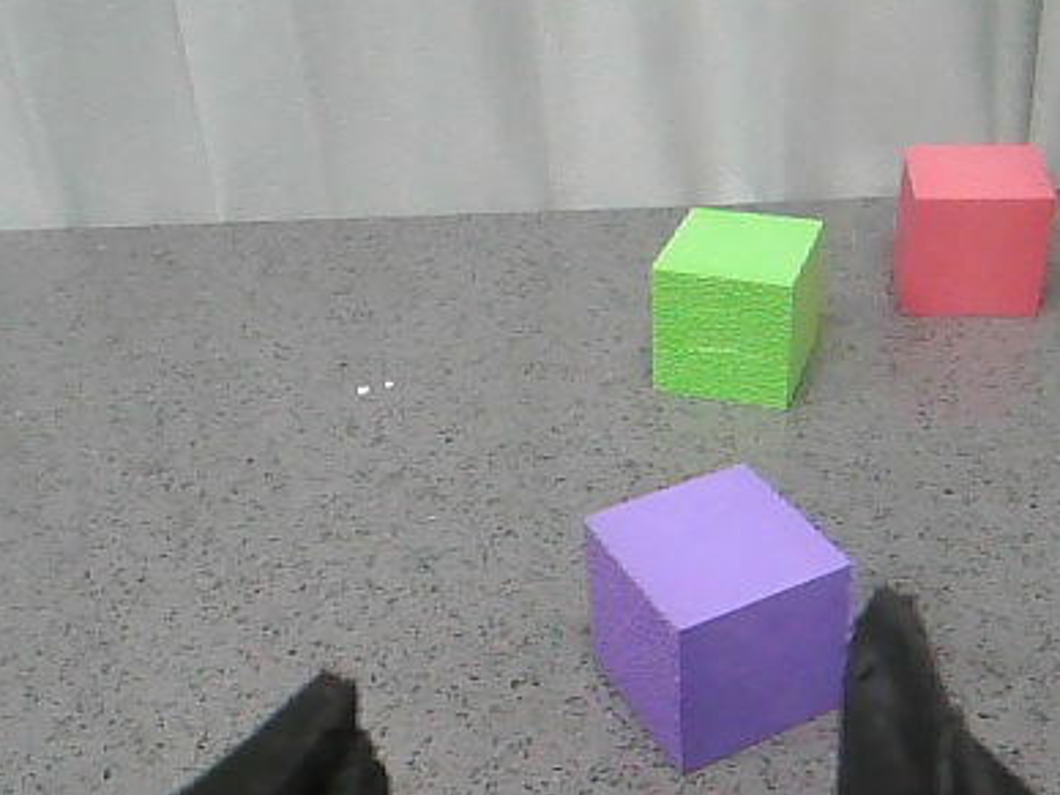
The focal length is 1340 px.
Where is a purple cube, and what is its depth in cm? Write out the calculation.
Position in the image: (719, 591)
Edges: (672, 487), (776, 731)
Size in the image = sqrt((776 - 672)^2 + (731 - 487)^2) = 265 px
True size ≈ 8.2 cm
Depth = focal length * true size / size in the image = 1340 * 8.2 / 265 = 41.5 cm
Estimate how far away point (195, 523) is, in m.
0.52
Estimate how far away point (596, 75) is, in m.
0.70
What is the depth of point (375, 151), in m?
0.72
